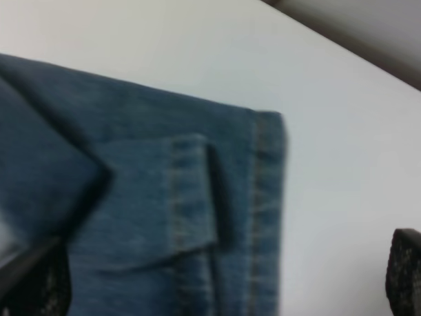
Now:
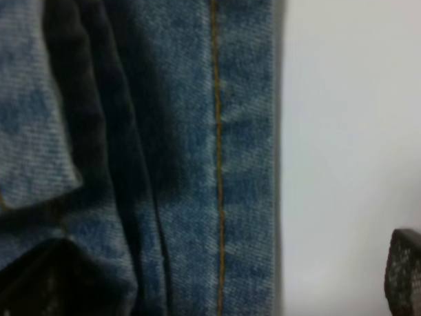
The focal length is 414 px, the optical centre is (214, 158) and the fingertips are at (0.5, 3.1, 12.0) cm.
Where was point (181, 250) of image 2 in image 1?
[229, 280]
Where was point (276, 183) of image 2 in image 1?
[281, 244]
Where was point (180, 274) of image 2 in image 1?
[228, 295]
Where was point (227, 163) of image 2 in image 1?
[258, 233]
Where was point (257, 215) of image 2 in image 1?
[271, 261]
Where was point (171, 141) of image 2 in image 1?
[229, 222]
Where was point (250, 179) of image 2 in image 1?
[269, 242]
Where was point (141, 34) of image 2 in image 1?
[220, 166]
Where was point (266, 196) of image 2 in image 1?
[276, 251]
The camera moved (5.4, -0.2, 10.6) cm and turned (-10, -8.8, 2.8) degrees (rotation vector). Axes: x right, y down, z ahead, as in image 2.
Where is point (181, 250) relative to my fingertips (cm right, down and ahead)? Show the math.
Match in image 1: (229, 280)
Lens distortion: small
With the camera's turn undone = (229, 280) rotated by (10, 8.8, -2.8) degrees = (296, 204)
Disparity in x = 296 - 181 = 115 px
Pixels from centre = 296 - 214 = 82 px
Depth = (focal length · move right - pixels from centre · move ahead) / disparity = (414 · 5.4 - 82 · 10.6) / 115 = (2235.6 - 869.2) / 115 = 1366.4 / 115 = 11.9 cm
Right of the camera = (x - centre x) · depth / focal length = (181 - 214) · 11.9 / 414 = -0.9 cm
Down from the camera = (y - centre y) · depth / focal length = (250 - 158) · 11.9 / 414 = 2.6 cm
From the fingertips = (right, down, depth) - fingertips = (-0.9, 2.6, 11.9) - (0.5, 3.1, 12.0) = (-1.4, -0.5, -0.1) cm
Would the fingertips close on that exact spot? yes
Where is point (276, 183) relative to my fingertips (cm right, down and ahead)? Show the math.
Match in image 1: (281, 244)
Lens distortion: small
With the camera's turn undone = (281, 244) rotated by (10, 8.8, -2.8) degrees = (349, 167)
Disparity in x = 349 - 276 = 73 px
Pixels from centre = 349 - 214 = 135 px
Depth = (focal length · move right - pixels from centre · move ahead) / disparity = (414 · 5.4 - 135 · 10.6) / 73 = (2235.6 - 1431) / 73 = 804.6 / 73 = 11.0 cm
Right of the camera = (x - centre x) · depth / focal length = (276 - 214) · 11.0 / 414 = 1.6 cm
Down from the camera = (y - centre y) · depth / focal length = (183 - 158) · 11.0 / 414 = 0.7 cm
From the fingertips = (right, down, depth) - fingertips = (1.6, 0.7, 11.0) - (0.5, 3.1, 12.0) = (1.1, -2.4, -1.0) cm
Would the fingertips close on that exact spot? no
